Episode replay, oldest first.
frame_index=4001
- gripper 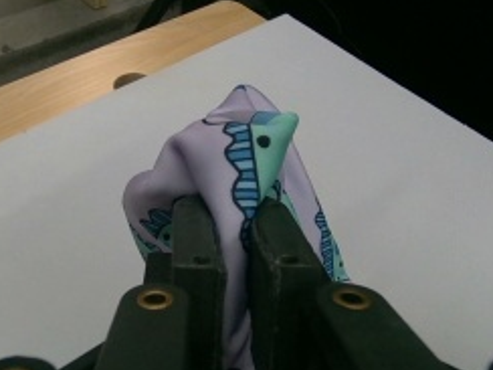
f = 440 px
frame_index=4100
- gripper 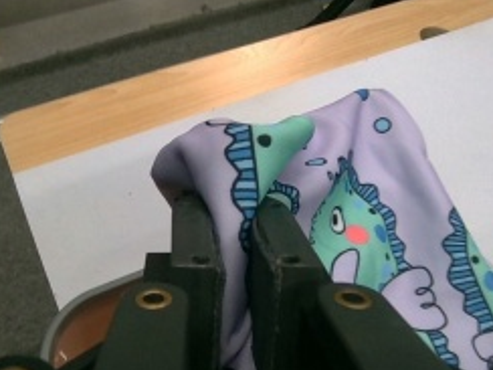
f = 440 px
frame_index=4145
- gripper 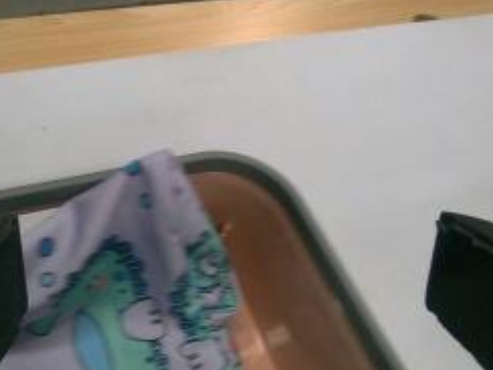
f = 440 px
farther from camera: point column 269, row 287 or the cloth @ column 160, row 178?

Point column 269, row 287.

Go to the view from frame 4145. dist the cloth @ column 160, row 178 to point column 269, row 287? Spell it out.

Eighty-nine millimetres.

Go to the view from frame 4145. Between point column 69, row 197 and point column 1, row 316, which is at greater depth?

Point column 69, row 197.

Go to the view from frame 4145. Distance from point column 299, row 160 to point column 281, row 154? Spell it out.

Fifteen millimetres.

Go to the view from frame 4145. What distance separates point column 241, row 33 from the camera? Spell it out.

Four hundred fifty-five millimetres.

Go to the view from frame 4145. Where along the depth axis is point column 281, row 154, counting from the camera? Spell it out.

Three hundred forty-four millimetres.

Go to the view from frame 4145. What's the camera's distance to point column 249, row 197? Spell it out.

Two hundred eighteen millimetres.

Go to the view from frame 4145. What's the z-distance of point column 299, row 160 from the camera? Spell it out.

Three hundred forty-five millimetres.

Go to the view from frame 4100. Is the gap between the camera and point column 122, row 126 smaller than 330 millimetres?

No.

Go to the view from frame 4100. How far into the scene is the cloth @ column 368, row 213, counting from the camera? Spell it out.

One hundred forty-six millimetres.

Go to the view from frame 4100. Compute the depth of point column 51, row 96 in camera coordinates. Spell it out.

One thousand two hundred forty-seven millimetres.

